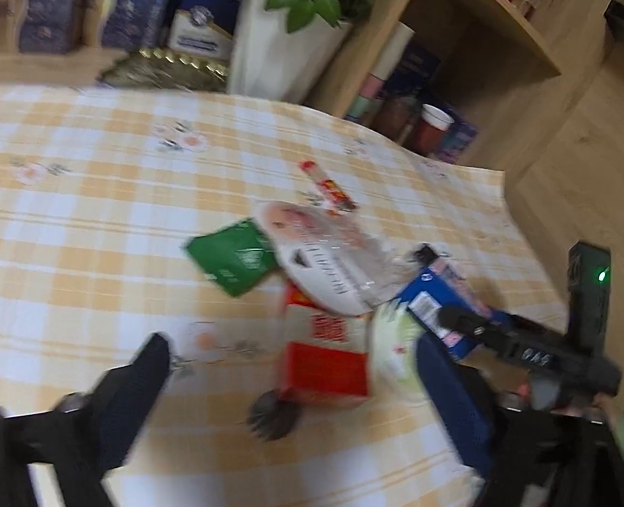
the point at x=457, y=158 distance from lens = 76cm.
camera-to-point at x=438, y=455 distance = 22cm.
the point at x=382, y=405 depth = 23cm.
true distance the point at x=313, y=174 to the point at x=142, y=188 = 20cm.
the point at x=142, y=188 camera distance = 26cm.
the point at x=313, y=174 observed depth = 38cm.
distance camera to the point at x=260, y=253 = 23cm.
